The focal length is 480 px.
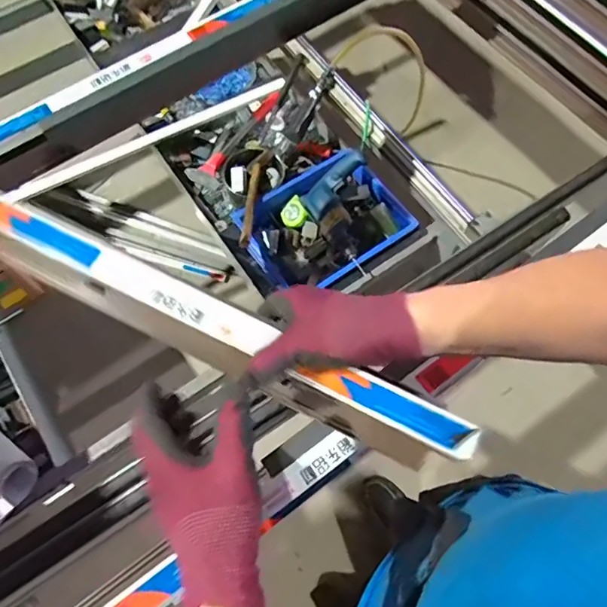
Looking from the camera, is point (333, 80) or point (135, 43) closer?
point (333, 80)

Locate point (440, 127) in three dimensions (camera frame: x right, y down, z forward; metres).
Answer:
(0.567, -0.729, 2.001)

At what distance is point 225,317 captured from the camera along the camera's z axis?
43.9 cm

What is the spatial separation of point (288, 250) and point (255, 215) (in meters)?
0.11

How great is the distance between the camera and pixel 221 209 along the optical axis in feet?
4.01

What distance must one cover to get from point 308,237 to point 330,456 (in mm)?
689

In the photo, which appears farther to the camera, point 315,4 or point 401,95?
point 401,95

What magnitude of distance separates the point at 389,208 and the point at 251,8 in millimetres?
531

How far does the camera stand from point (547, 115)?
1646 mm

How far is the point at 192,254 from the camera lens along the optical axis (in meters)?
1.71

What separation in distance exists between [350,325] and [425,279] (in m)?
0.44

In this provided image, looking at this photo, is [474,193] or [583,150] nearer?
[583,150]

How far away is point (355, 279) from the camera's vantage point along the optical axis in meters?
1.06

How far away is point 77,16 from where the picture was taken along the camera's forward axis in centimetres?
146.2

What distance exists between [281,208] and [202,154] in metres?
0.30

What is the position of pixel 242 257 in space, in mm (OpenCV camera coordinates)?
(-140, -105, 1116)

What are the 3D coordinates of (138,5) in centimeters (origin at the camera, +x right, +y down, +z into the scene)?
(-49.0, -88.3, 143.1)

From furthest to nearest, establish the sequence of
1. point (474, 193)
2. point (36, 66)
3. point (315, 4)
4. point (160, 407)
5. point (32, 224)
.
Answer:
point (474, 193), point (36, 66), point (315, 4), point (32, 224), point (160, 407)

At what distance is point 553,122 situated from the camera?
5.394ft

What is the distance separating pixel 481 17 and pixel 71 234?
0.92m

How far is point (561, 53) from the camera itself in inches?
34.09

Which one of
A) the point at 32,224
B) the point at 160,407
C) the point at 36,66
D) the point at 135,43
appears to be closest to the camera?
the point at 160,407

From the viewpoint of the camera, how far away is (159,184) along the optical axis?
1.80m
